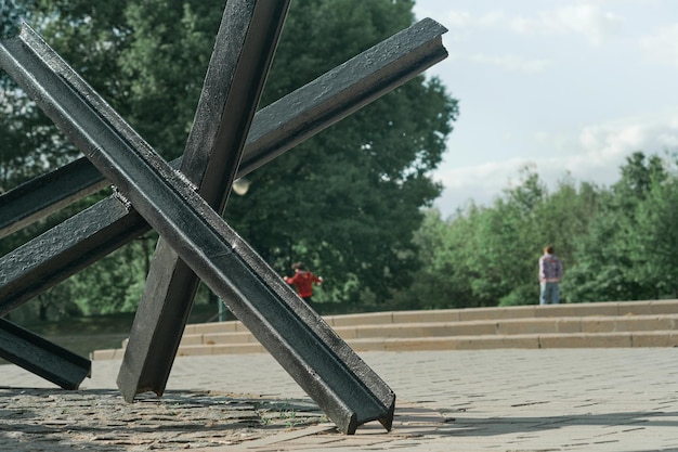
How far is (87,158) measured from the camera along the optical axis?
661 centimetres

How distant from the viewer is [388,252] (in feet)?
118

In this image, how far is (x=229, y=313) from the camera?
88.3 feet

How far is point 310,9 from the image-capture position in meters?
32.6

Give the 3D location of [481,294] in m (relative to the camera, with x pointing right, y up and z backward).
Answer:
(5.64, -2.70, -40.00)

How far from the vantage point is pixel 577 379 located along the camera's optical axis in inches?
357

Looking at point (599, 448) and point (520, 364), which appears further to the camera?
point (520, 364)

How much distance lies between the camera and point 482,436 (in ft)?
16.9

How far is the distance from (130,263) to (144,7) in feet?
43.0

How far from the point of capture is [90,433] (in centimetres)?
588

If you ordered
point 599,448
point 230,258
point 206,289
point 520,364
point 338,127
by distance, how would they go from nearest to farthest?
1. point 599,448
2. point 230,258
3. point 520,364
4. point 338,127
5. point 206,289

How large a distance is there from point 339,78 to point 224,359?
33.8 ft

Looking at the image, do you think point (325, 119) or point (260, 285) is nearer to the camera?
point (260, 285)

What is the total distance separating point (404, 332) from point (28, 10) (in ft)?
75.6

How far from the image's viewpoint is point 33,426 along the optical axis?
6184 millimetres

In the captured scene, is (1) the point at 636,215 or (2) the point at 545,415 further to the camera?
(1) the point at 636,215

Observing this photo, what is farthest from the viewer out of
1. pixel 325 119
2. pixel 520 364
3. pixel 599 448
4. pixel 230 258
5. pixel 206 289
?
pixel 206 289

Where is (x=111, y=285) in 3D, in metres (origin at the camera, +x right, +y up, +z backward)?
(-11.38, -2.97, -50.38)

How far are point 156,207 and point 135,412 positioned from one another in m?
1.72

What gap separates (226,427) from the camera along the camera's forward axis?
235 inches

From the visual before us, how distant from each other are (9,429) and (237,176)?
2.08m

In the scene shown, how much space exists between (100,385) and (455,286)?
96.8 ft

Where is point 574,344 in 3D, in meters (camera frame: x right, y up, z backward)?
(3.32, -1.66, -14.21)
